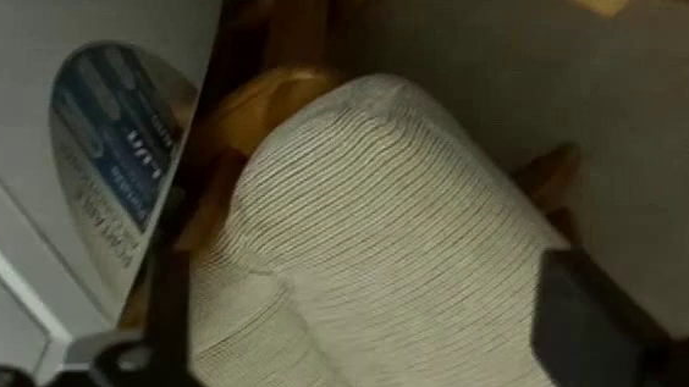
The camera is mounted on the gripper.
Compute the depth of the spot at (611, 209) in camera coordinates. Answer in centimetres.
127.8cm
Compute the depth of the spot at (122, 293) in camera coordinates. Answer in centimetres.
54.9cm
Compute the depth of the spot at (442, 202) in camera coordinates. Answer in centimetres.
68.9cm
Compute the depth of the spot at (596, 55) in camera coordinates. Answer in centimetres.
114.0cm
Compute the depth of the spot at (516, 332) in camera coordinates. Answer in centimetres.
76.3cm
